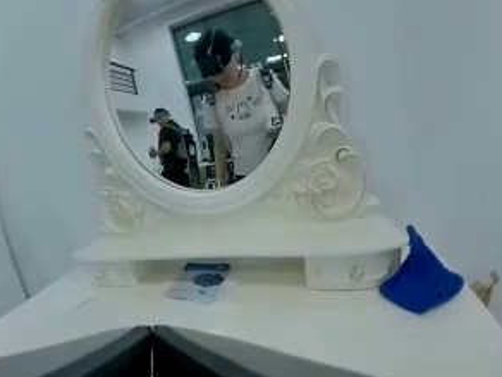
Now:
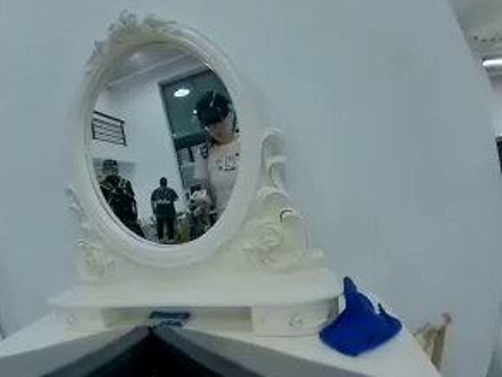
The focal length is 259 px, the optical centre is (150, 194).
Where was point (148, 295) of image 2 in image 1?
[185, 245]
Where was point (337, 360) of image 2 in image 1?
[399, 319]
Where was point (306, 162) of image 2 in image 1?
[365, 95]
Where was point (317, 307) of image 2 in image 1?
[377, 258]
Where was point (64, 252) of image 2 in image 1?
[86, 203]
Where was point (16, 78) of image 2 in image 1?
[20, 17]
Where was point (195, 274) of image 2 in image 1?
[236, 222]
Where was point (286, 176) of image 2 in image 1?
[342, 110]
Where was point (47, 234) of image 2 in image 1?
[66, 185]
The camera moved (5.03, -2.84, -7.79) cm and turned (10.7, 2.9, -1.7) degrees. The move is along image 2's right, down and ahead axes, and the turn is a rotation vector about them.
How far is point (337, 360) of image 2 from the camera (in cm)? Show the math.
Match in image 1: (399, 319)
Lens distortion: too large to triangulate
Estimated depth ~ 33.4 cm
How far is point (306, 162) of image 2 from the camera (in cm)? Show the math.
Match in image 1: (365, 95)
Lens distortion: too large to triangulate
Estimated depth ~ 53.2 cm
